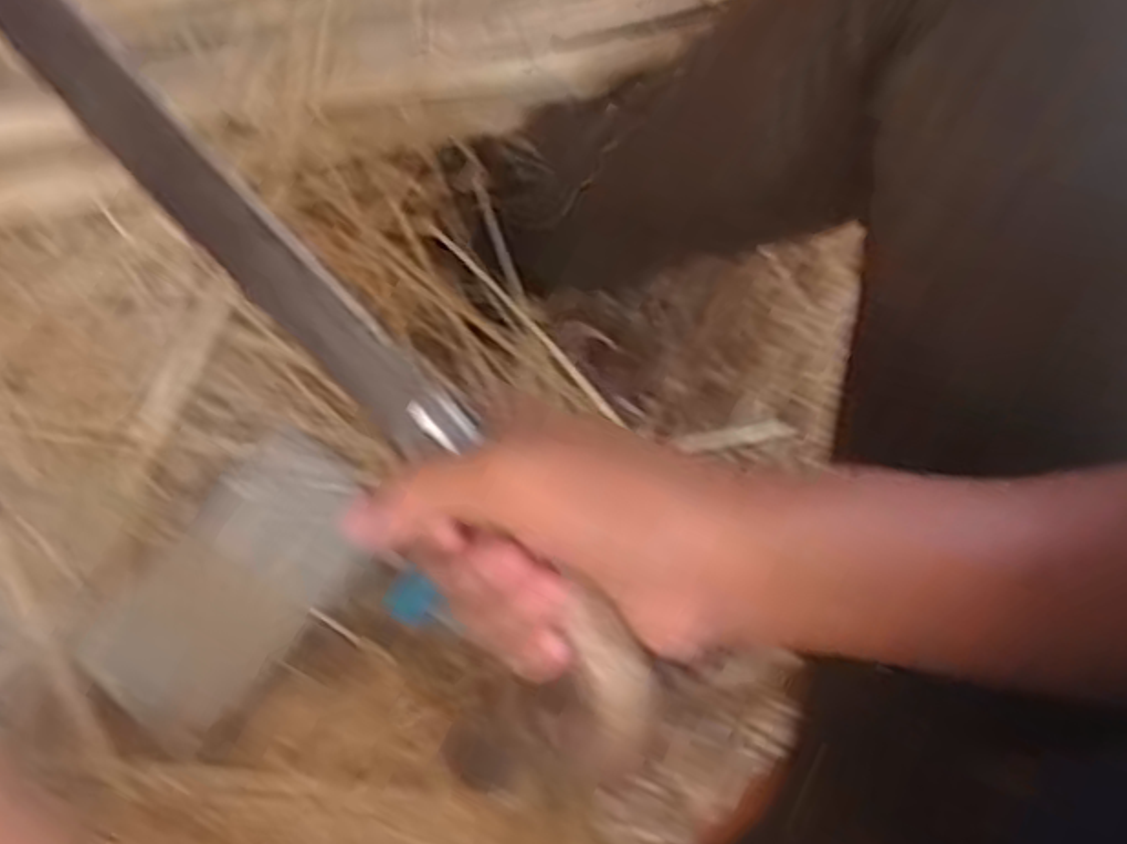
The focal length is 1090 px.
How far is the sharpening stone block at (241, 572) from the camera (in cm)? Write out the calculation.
Endpoints: (351, 467), (120, 709)
True size ≈ 23.2 cm
Apparent size = √((351 - 120)² + (709 - 467)²) = 335 px
Distance from the camera = focal length · true size / apparent size = 1090 · 23.2 / 335 = 75.5 cm
